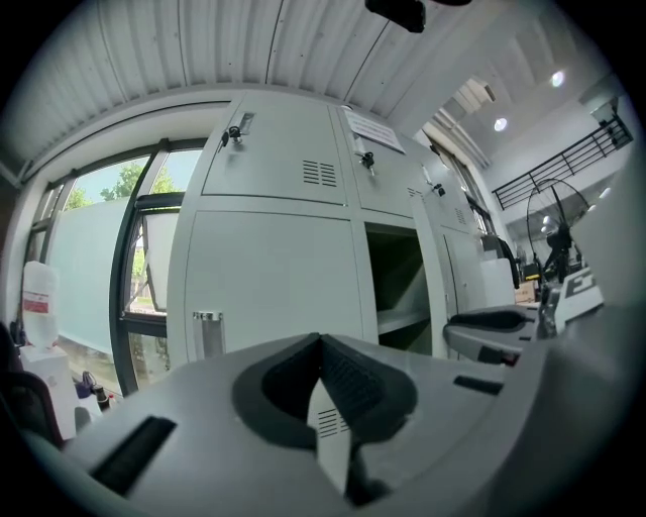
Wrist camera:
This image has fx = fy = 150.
Operator: What's the depth of the spot at pixel [365, 188] in this frame?
Robot: ~0.309 m
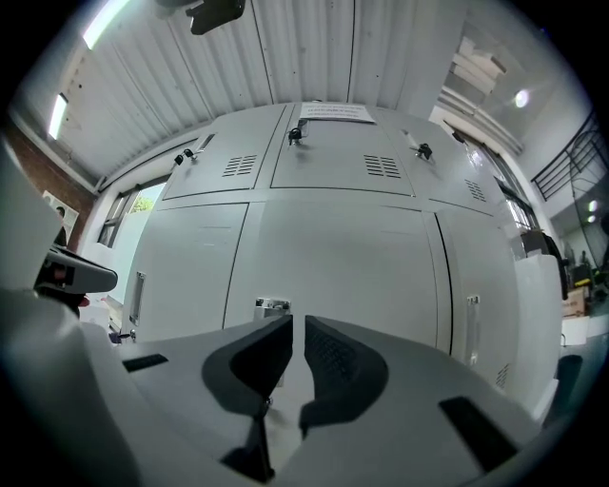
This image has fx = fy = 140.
Operator: What's the depth of the spot at pixel [399, 191] in this frame?
Robot: ~0.214 m
